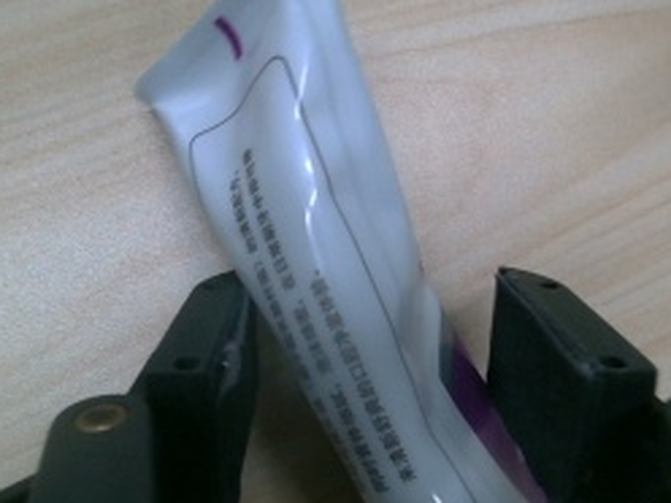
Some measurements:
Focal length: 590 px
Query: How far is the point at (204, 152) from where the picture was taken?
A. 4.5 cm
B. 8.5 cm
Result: B.
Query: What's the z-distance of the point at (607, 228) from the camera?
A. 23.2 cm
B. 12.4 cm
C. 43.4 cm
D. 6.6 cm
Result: B.
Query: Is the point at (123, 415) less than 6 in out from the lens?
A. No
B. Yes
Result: B.
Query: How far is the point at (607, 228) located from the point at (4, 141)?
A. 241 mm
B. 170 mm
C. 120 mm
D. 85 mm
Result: C.
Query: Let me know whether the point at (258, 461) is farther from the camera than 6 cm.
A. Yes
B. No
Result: A.
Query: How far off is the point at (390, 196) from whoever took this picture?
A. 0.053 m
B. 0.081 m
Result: B.
